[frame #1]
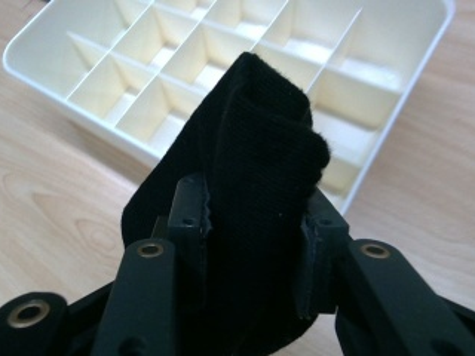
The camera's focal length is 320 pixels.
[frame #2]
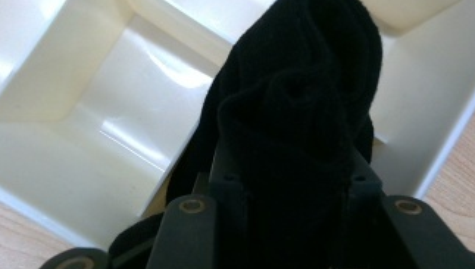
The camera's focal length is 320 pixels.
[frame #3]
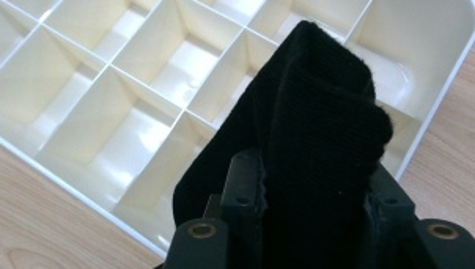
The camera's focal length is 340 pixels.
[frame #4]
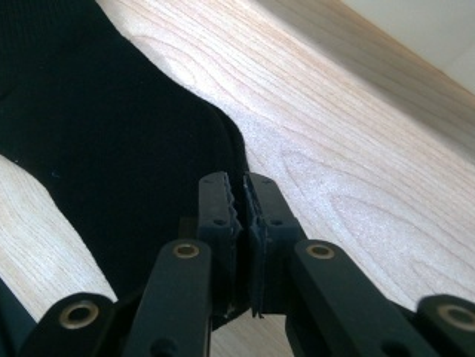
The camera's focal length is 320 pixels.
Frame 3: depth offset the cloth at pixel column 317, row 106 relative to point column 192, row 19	-17.6 centimeters.
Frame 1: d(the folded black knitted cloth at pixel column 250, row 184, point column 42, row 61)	29.5 centimeters.
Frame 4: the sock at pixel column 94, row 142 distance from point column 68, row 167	1.7 centimeters.
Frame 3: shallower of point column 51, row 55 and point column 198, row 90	Point column 198, row 90.
